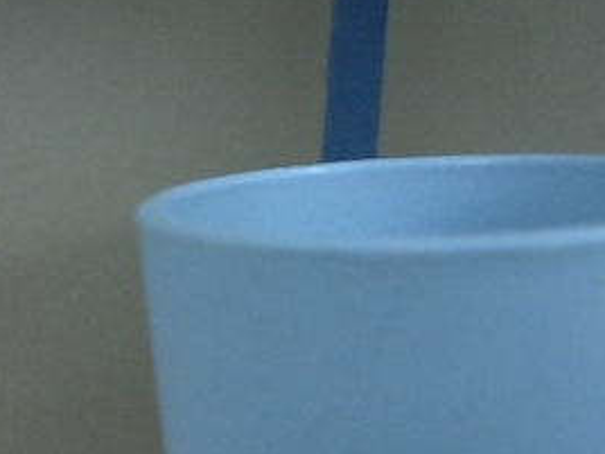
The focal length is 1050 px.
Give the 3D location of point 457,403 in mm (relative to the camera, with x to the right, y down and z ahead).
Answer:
(17, 19, 112)

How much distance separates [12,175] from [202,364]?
7.6 centimetres

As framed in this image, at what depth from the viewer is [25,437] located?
0.615 ft

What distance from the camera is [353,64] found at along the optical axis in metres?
0.19

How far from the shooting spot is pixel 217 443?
5.03 inches

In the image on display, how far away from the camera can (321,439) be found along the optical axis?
0.12 meters

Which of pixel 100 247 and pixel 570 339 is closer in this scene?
pixel 570 339

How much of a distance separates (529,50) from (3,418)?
116 mm

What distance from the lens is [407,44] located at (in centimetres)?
19.3

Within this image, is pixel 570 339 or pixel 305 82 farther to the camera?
pixel 305 82

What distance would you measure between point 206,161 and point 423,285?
0.09m

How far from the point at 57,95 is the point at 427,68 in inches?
2.65

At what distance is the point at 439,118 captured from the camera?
0.19 metres

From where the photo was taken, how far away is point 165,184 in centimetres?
19.0

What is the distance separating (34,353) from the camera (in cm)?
18.8

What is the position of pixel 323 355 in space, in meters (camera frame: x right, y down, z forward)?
(0.002, 0.014, 0.115)

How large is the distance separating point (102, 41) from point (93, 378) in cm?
6.0

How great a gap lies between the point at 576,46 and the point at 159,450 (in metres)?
0.11

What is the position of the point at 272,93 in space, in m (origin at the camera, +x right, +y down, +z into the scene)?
(-0.006, -0.024, 0.192)

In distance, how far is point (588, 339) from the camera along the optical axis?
11.6 cm
